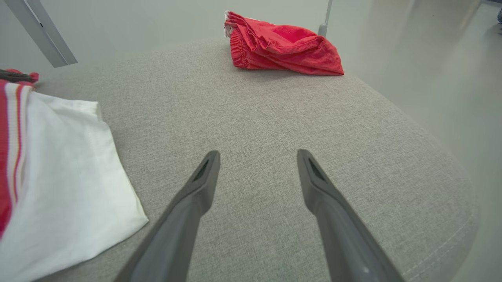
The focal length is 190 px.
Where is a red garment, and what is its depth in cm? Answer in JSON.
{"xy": [271, 46], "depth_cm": 22.5}
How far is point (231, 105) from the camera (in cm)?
22.7
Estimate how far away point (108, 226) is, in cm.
13.6
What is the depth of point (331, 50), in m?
0.259
